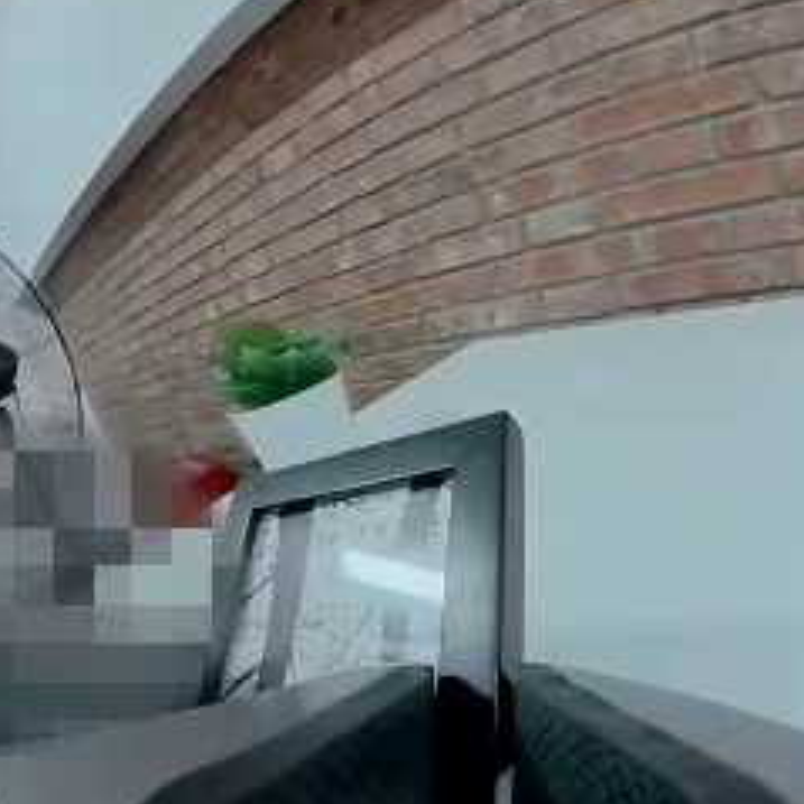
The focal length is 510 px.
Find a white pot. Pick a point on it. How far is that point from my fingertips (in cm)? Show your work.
Where the fingertips would meet: pixel (439, 664), depth: about 10.7 cm
White pot: pixel (307, 428), depth: about 42.6 cm
Ahead = object depth - fingertip depth = 42.6 - 10.7 = 31.9 cm
Right of the fingertips: about -13.3 cm
Down from the fingertips: about -4.9 cm
Total distance = sqrt(ahead^2 + right^2 + down^2) = sqrt(31.9^2 + (-13.3)^2 + (-4.9)^2) = 34.9 cm
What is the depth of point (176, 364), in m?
1.545
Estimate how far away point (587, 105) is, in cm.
62.6
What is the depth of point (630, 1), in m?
0.533
